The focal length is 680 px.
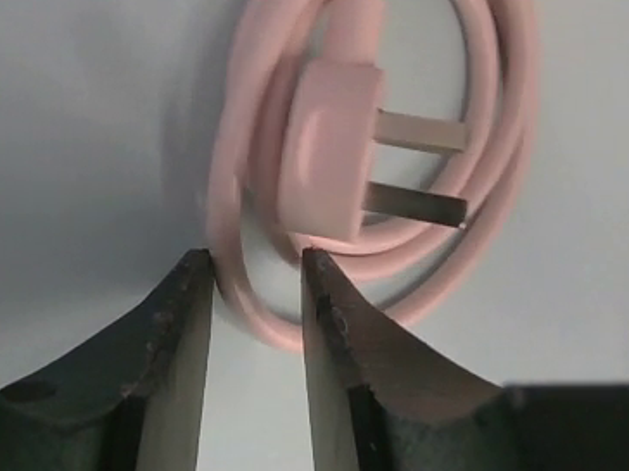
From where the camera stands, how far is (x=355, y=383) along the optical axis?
0.08 m

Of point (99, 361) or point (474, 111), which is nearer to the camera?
point (99, 361)

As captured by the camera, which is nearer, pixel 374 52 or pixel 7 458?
pixel 7 458

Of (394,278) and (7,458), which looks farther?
(394,278)

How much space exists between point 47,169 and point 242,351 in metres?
0.07

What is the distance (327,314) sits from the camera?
106mm

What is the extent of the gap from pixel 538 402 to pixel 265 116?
0.364ft

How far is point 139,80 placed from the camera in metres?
0.13

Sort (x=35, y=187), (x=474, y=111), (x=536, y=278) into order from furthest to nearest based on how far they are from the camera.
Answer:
1. (x=536, y=278)
2. (x=474, y=111)
3. (x=35, y=187)

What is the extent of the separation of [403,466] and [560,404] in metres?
0.02

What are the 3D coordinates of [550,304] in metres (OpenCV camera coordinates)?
(0.081, 0.023, 0.242)

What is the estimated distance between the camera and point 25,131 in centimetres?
12.2

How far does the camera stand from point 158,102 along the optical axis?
136 millimetres

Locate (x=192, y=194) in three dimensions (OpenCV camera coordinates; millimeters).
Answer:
(-27, -9, 147)

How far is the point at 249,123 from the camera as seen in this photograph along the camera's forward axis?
0.14 meters

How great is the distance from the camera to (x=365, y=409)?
6.7cm

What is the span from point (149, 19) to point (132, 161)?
29 millimetres

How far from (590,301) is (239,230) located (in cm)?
16.3

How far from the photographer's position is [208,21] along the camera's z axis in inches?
5.42

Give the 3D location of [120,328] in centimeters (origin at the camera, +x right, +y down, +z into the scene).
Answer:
(-2.9, 1.4, 9.8)

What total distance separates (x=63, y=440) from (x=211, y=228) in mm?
102

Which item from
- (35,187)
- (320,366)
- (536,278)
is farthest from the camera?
(536,278)

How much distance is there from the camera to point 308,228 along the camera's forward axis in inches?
5.44
